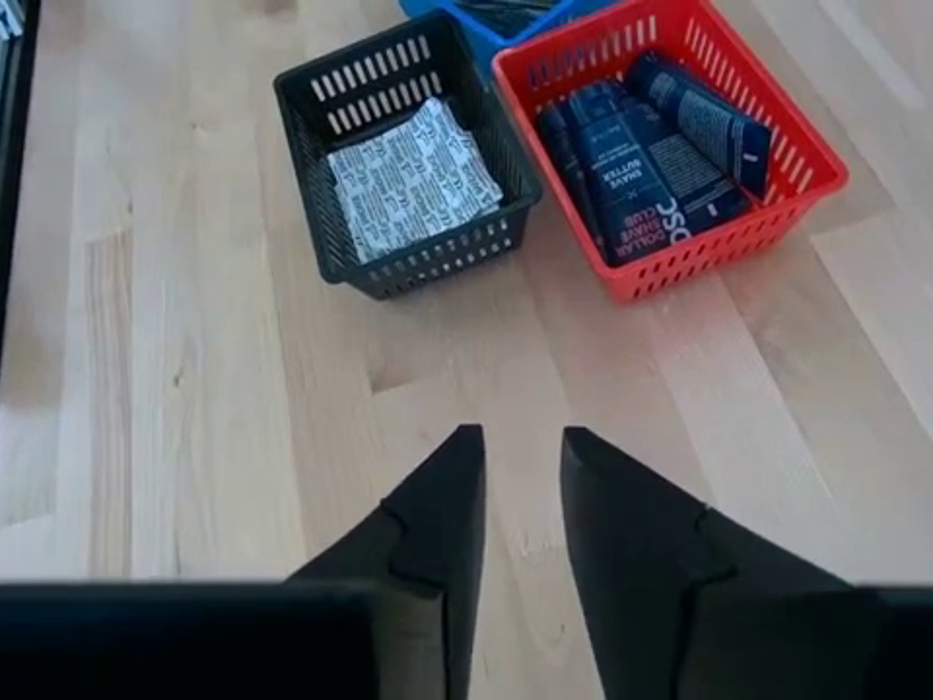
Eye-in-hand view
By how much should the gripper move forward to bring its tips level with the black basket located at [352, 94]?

31.7cm.

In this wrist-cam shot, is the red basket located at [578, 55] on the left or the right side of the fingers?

Right.

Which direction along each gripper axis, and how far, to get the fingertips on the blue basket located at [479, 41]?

Left: 0.6cm, up: 9.3cm, forward: 29.3cm.

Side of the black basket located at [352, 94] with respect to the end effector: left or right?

Left.

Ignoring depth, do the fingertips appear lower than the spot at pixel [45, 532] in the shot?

No.

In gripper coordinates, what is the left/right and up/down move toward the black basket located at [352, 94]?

Left: 8.2cm, up: 6.7cm.

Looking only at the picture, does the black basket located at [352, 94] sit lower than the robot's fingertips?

No.

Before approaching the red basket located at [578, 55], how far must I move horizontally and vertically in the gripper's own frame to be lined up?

Right: 4.8cm, up: 8.5cm.

